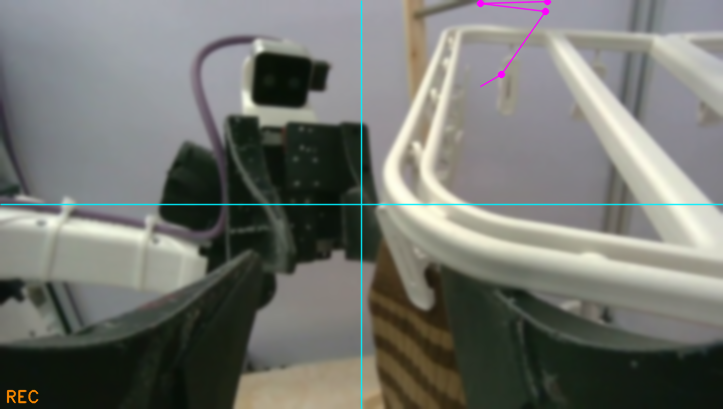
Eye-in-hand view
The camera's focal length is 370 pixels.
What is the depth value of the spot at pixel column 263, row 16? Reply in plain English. The spot at pixel column 263, row 16 sits about 55 centimetres away.
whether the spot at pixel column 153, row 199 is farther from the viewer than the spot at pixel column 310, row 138 yes
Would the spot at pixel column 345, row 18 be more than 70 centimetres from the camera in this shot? no
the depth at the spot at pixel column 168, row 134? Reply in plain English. It's about 59 centimetres away.
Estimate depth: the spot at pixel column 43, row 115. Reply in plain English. Maybe 57 centimetres.
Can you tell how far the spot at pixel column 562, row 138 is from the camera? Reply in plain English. 64 centimetres, roughly.
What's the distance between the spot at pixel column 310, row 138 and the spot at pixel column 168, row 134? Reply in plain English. Estimated: 44 centimetres.
